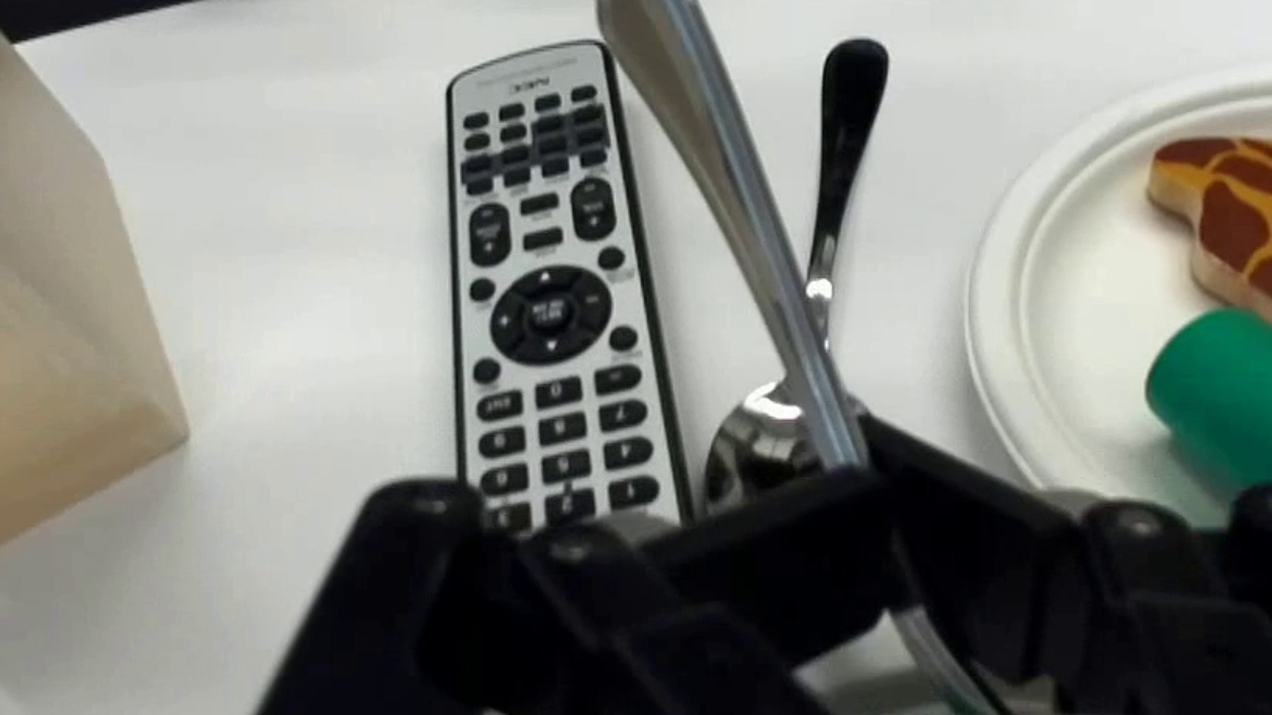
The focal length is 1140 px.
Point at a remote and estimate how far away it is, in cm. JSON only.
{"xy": [565, 392], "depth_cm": 25.1}
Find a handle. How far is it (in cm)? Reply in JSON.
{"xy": [856, 62], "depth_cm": 32.7}
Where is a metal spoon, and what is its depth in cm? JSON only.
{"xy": [759, 454], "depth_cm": 23.8}
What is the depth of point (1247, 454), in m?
0.211
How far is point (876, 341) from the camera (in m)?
0.271
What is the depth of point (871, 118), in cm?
31.3
